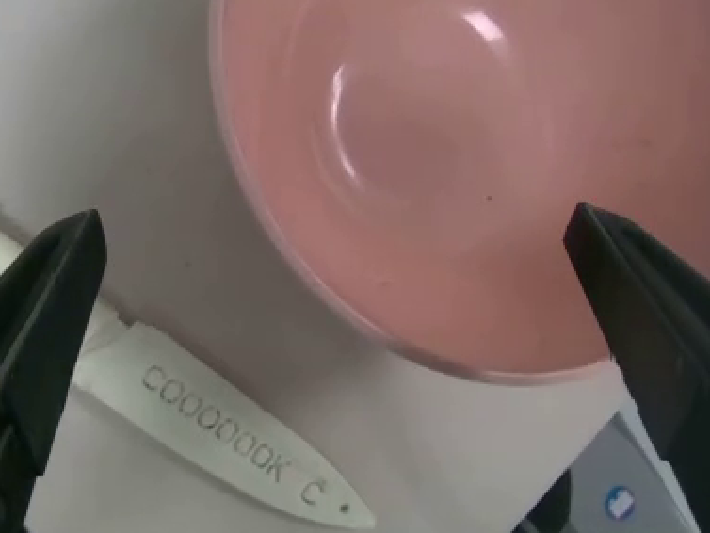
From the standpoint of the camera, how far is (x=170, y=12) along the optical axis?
199mm

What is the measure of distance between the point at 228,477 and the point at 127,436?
3.5 cm

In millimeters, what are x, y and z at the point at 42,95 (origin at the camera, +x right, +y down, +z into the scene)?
(-99, -55, 186)

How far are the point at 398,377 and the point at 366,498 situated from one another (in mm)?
42

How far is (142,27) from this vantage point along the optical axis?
0.20 meters

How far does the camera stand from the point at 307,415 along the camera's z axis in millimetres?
206

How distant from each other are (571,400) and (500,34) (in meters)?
0.13

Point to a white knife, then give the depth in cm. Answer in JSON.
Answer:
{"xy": [202, 422], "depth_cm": 18.8}

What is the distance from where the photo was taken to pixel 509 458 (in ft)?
0.75

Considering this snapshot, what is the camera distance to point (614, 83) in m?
0.20

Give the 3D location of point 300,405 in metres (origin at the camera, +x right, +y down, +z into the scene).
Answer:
(-0.019, 0.046, 0.205)

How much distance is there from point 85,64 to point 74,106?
14 mm

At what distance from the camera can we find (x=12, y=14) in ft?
0.60

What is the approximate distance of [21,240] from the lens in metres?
0.18

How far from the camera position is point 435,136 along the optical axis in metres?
0.21
